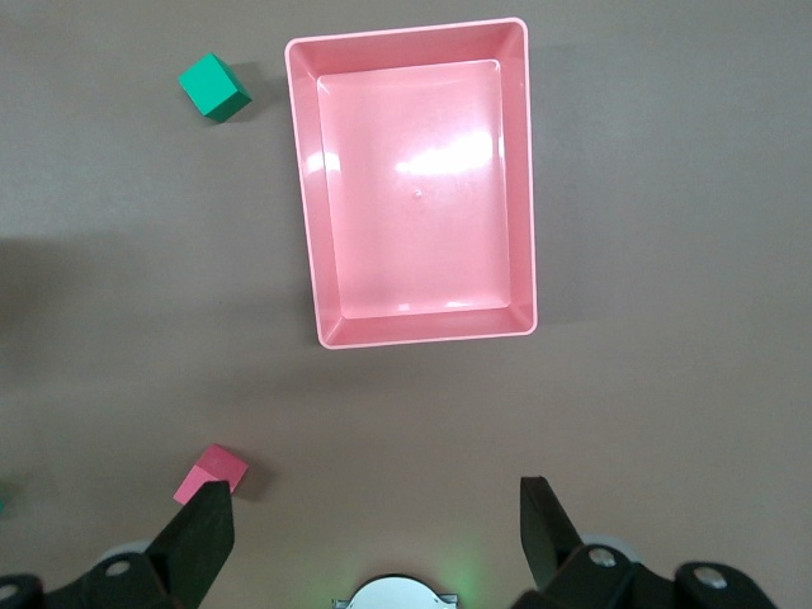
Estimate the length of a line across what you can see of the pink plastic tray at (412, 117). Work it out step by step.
Physical size ≈ 32.7 cm
Edge pixels: (405, 30), (434, 340)
Apparent size = sqrt((434 - 405)^2 + (340 - 30)^2) = 311 px
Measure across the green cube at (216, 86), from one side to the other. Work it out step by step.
Physical size ≈ 5.5 cm
Edge pixels: (194, 103), (234, 74)
Apparent size = sqrt((234 - 194)^2 + (103 - 74)^2) = 49 px
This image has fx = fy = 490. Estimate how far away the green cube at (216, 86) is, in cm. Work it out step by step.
Distance = focal length * physical size / apparent size = 490 * 5.5 / 49 = 55.0 cm
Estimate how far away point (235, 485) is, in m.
0.65
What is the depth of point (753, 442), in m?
0.67
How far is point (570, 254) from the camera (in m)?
0.62
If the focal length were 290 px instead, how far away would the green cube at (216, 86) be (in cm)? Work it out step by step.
Distance = focal length * physical size / apparent size = 290 * 5.5 / 49 = 32.6 cm
